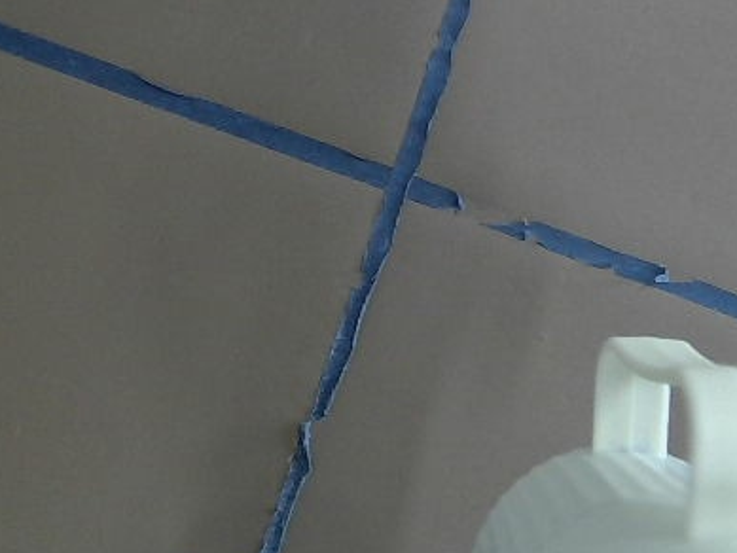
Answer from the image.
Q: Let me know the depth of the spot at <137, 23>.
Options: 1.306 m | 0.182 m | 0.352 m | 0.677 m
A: 0.352 m
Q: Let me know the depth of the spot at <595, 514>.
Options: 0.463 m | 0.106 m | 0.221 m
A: 0.221 m
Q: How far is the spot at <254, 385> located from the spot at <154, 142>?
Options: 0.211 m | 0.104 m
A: 0.104 m
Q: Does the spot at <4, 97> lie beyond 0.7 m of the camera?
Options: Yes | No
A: No
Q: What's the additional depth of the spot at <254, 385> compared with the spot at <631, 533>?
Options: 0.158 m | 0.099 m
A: 0.158 m
